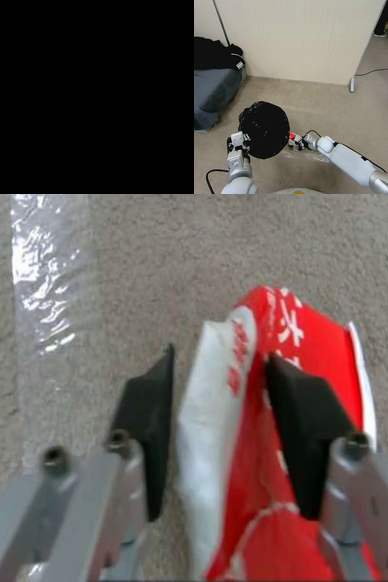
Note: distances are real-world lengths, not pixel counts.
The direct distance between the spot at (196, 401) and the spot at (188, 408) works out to 4 mm.
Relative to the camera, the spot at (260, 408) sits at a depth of 133 mm.
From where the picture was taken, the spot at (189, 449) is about 120 mm away.
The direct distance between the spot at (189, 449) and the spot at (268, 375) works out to 40 mm.
